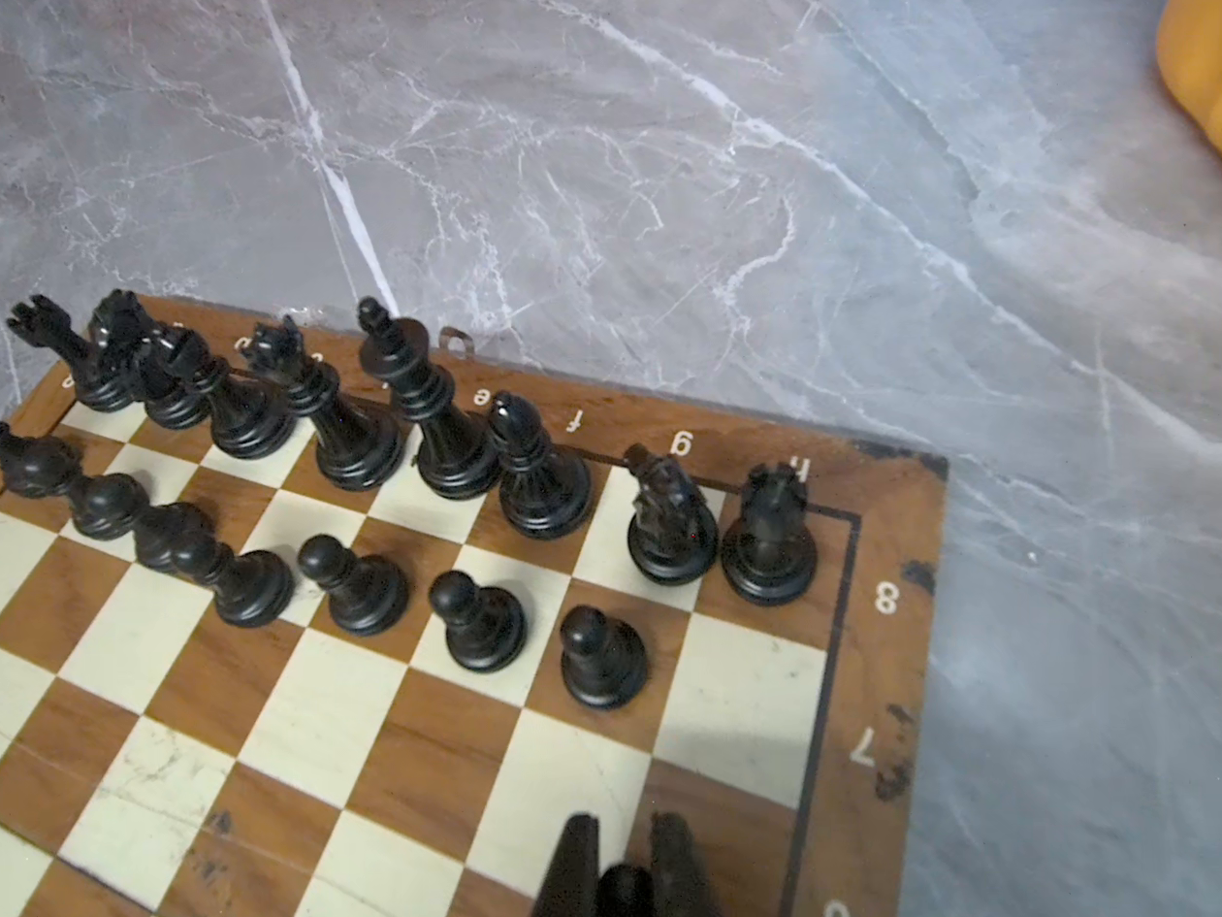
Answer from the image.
### what is distance of the board at column 98, row 830 to the camera
Round it. Answer in a sentence.
I'd say 12cm.

### How far is it from the board at column 98, row 830 over to the toppled black pawn at column 364, row 583? Round it. Tell me briefly.
roughly 7cm

### Actual length of the toppled black pawn at column 364, row 583, please. Round it. Tell me briefly.
Around 2cm, longest side.

### Test: the toppled black pawn at column 364, row 583 width greater than 3cm? (Y/N)
N.

